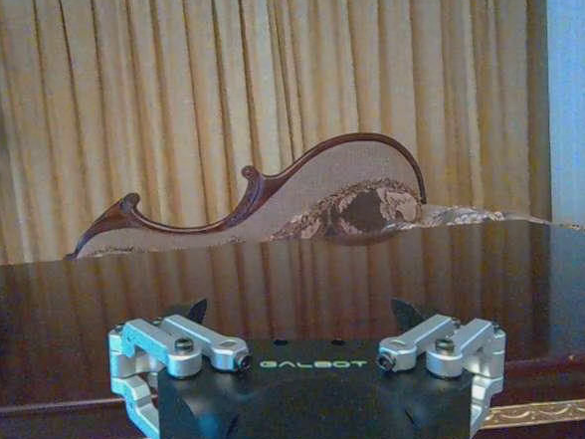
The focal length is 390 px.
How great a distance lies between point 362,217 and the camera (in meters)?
1.558

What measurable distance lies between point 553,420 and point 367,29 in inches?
96.29

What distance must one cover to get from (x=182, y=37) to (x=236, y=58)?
337 mm

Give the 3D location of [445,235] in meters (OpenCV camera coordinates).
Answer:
(0.224, 0.023, 0.577)

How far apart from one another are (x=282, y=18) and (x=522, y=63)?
4.854 ft

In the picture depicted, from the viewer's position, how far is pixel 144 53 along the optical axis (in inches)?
87.81

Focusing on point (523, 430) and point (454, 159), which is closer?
point (523, 430)

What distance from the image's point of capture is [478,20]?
234.5 cm

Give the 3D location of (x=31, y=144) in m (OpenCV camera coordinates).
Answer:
(-1.565, -0.447, 2.269)

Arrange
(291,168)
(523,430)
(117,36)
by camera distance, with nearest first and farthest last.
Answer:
(523,430)
(291,168)
(117,36)

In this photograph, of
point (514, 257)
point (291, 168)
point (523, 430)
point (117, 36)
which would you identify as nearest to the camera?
point (523, 430)

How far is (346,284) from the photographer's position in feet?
1.254

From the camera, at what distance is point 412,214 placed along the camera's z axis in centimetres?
156.6

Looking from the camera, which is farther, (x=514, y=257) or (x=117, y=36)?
(x=117, y=36)

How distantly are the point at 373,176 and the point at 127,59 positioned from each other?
62.65 inches

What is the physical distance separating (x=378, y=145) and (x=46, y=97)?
194.4 centimetres

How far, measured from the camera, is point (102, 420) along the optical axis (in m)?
0.215

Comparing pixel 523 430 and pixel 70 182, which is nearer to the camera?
pixel 523 430

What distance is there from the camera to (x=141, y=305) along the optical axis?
1.200 ft

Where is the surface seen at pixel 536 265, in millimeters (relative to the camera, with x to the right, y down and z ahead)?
(247, 46, 398)

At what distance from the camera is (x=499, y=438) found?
231 mm

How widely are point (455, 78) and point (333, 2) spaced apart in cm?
86.4

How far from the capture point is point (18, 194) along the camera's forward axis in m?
2.269
